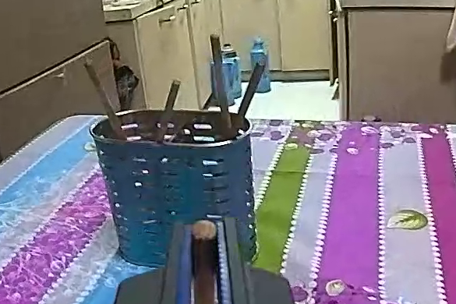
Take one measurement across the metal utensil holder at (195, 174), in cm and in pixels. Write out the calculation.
True span ≈ 14.0 cm
Opposite edges: (108, 190), (253, 183)
Span in pixels = √((253 - 108)² + (190 - 183)²) = 145 px
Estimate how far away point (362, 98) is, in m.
1.779
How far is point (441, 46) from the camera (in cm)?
161.1
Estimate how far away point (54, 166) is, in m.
0.719
